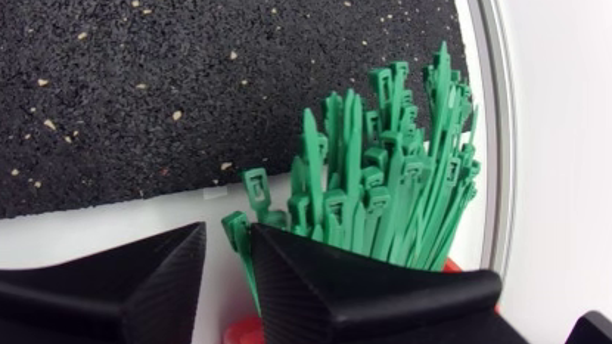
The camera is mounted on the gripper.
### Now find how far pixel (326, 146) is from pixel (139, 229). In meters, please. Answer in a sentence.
In the real scene, pixel (139, 229) and pixel (326, 146) are separated by 0.111 meters, point to point.

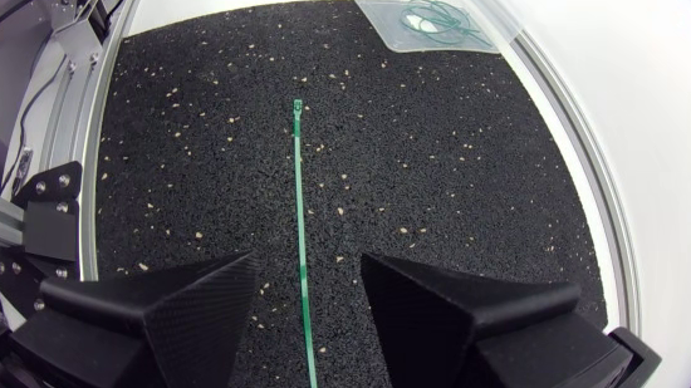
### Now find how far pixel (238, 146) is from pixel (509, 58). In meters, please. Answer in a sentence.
In the real scene, pixel (509, 58) and pixel (238, 146) are separated by 0.489 meters, point to point.

